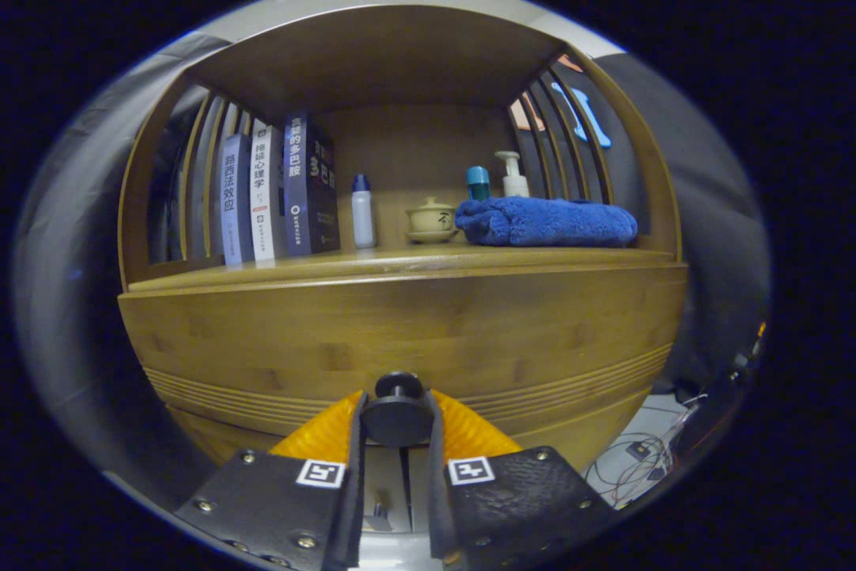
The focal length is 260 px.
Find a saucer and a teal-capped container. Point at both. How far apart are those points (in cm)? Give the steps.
Saucer: at (422, 236), depth ≈ 38.1 cm
Teal-capped container: at (478, 181), depth ≈ 36.2 cm
Difference in the image plane ≈ 14.1 cm
Depth difference = 38.1 - 36.2 = 1.9 cm
Total distance = √(difference in the image plane² + depth difference²) = √(14.1² + 1.9²) = 14.2 cm
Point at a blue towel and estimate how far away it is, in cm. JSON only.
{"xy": [513, 220], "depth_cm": 19.3}
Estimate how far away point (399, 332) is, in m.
0.145
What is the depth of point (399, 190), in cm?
44.7
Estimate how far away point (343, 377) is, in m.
0.151
